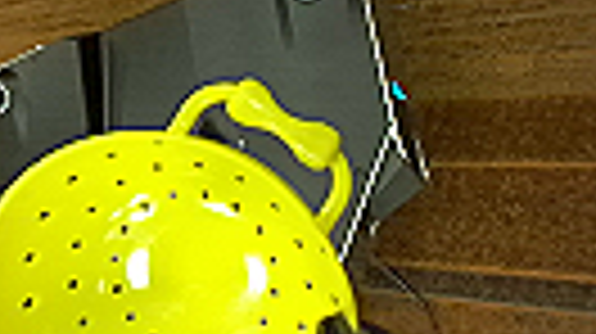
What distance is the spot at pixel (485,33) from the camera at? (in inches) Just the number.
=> 24.7
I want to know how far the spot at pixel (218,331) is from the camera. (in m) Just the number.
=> 0.152
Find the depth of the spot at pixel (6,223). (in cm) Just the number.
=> 14.0
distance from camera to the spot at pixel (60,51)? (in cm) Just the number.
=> 59.5
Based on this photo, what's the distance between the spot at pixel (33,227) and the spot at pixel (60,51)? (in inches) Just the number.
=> 22.0
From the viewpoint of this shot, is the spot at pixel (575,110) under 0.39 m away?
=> nope
